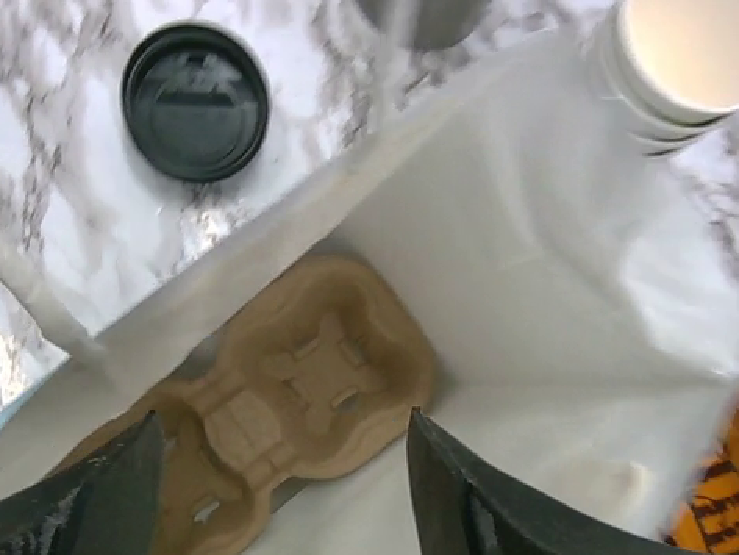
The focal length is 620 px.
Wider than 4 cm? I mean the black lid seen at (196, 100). yep
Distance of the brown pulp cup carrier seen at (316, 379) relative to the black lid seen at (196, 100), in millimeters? approx 194 mm
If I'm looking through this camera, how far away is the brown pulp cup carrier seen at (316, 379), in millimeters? Maybe 352 mm.
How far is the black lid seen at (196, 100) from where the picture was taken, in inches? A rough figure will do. Somewhere near 15 in.
